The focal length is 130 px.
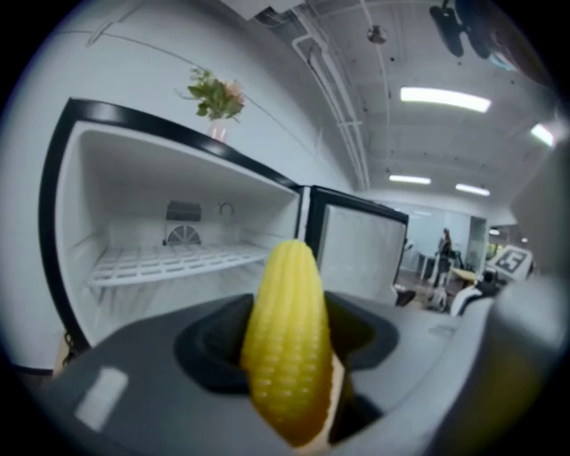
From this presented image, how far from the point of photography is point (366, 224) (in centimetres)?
34.8

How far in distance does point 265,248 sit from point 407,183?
17.716 ft

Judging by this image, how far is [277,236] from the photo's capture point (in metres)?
0.346

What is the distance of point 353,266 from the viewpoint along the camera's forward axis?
35.3 cm

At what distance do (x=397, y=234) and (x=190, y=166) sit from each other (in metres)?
0.571

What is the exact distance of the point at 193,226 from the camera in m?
0.310

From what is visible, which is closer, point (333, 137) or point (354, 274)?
point (354, 274)

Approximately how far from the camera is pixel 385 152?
312.1 centimetres

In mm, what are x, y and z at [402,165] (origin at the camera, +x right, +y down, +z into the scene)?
(3569, -1936, 3160)

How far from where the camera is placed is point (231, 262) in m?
0.237

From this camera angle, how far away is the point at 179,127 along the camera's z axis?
0.098 m

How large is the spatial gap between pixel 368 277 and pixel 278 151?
1.364 meters

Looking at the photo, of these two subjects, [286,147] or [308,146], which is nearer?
[286,147]

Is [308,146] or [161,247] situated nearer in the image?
[161,247]

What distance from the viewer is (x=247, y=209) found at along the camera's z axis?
0.407 meters

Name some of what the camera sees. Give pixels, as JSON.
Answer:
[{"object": "corn", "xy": [283, 338]}, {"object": "white wire shelf", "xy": [169, 260]}]

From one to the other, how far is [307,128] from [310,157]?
43.5 centimetres

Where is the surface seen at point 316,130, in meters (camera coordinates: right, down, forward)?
(0.501, -1.612, 1.910)
